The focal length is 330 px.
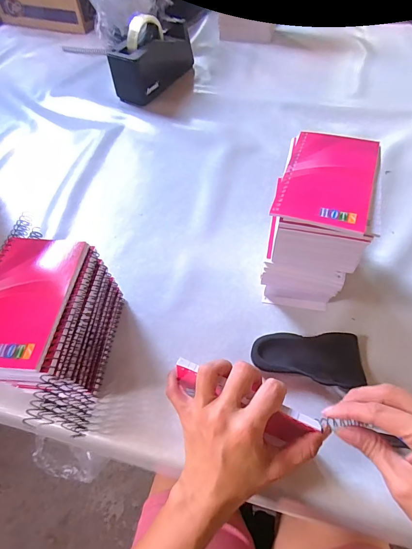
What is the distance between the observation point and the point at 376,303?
0.409 meters

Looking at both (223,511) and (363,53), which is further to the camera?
(363,53)

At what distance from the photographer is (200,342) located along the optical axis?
0.397 m

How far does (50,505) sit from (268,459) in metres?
1.004

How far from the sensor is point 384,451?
248 millimetres

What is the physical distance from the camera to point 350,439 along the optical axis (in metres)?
0.262

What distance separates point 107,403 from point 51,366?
0.373 feet

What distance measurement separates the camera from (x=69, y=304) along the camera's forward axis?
0.978ft

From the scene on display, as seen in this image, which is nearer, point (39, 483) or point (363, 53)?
point (363, 53)

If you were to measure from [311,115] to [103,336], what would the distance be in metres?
0.569

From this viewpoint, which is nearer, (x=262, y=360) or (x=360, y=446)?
(x=360, y=446)

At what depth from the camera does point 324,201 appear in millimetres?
300

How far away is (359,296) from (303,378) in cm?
13.4

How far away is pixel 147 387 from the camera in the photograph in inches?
14.52

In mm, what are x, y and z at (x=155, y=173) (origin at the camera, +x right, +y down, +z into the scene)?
(-88, -176, 578)

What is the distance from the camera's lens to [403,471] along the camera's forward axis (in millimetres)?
236

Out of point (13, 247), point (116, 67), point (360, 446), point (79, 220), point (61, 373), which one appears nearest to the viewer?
point (360, 446)

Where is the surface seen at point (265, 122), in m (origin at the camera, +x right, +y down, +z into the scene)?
(0.114, -0.293, 0.638)

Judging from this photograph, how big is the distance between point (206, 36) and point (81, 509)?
1.337 meters

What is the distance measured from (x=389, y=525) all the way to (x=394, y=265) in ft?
0.945

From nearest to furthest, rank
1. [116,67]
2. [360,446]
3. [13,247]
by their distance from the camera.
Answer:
[360,446], [13,247], [116,67]

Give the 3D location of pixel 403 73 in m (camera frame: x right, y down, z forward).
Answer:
(0.426, -0.435, 0.716)

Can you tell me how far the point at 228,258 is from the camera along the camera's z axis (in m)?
0.465
